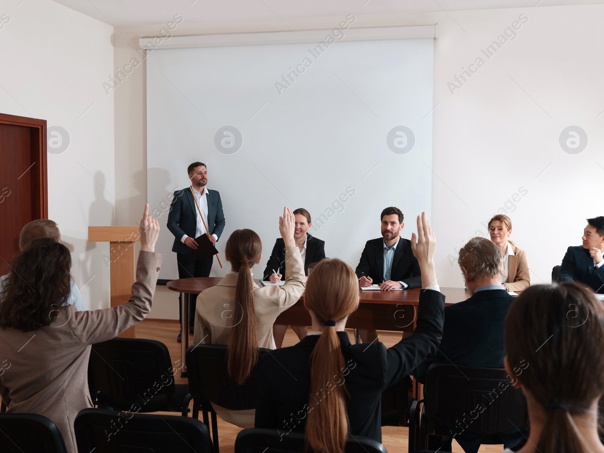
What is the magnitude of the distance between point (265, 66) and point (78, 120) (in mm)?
2081

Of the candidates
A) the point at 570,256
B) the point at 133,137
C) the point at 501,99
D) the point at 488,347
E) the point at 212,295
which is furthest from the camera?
the point at 133,137

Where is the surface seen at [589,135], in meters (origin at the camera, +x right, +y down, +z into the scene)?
(2.77, -0.88, 4.79)

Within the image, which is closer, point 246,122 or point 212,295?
point 212,295

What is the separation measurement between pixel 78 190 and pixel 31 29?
1.61 m

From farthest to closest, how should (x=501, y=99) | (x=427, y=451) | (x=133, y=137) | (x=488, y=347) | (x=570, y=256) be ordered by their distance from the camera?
(x=133, y=137)
(x=501, y=99)
(x=570, y=256)
(x=488, y=347)
(x=427, y=451)

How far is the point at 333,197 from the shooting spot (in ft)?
17.5

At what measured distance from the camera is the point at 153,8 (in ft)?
17.0

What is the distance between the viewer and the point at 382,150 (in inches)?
205

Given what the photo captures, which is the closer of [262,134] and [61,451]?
[61,451]

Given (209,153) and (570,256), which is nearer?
(570,256)

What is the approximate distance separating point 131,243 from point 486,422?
158 inches

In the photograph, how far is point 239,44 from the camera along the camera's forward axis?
18.1 feet

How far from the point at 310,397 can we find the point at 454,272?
160 inches

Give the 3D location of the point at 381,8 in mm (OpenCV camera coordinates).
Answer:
(795, -2187, 5040)

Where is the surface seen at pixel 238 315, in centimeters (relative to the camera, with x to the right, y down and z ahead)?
(-28, 38, 219)

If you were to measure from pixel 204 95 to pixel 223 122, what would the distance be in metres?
0.39

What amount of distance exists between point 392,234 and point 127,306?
2.68 meters

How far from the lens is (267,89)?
5.48 meters

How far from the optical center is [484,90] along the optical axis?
197 inches

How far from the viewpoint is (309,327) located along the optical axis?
191 inches

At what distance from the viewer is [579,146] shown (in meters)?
4.82

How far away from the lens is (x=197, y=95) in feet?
18.6
